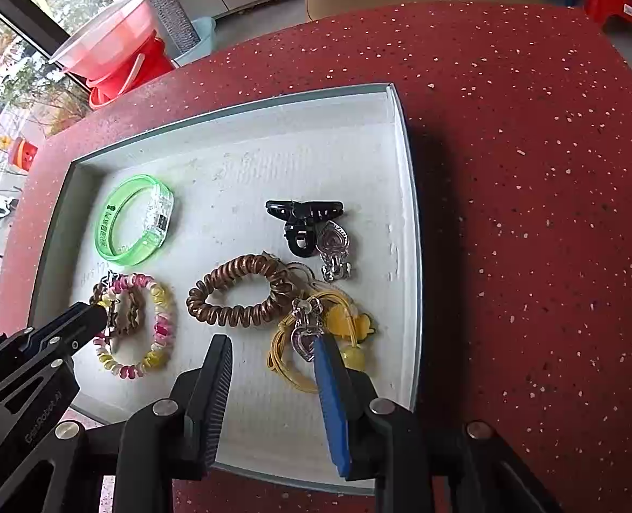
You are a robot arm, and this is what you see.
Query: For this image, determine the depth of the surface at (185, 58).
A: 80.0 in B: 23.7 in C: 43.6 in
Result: C
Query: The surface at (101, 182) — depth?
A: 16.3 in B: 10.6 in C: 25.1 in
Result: B
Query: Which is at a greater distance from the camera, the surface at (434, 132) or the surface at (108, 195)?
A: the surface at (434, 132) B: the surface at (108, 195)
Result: B
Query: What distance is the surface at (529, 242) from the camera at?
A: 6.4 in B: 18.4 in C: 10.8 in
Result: A
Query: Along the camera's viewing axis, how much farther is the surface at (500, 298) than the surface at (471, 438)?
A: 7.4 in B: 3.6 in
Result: B
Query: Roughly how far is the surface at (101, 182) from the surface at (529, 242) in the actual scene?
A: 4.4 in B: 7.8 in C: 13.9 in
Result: C
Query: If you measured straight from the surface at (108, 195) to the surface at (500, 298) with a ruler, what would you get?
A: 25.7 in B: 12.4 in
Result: B
